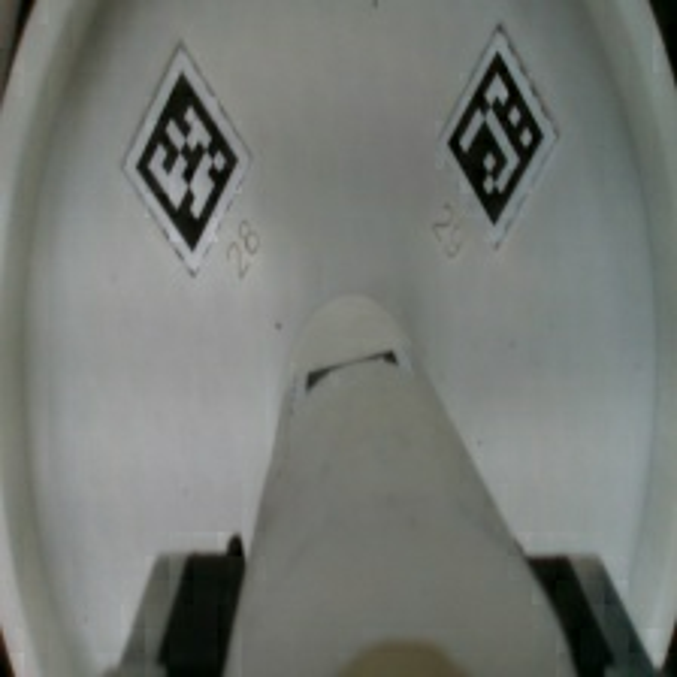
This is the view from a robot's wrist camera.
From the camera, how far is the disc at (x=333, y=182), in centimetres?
About 13.9 cm.
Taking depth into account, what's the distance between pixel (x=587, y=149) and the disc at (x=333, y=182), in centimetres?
About 7.5 cm.
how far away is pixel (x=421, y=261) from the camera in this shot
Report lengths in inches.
About 5.6 in.
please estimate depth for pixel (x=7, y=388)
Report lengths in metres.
About 0.132 m.
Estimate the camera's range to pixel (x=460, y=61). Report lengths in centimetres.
About 13.8 cm.
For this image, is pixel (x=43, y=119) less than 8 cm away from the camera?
No.
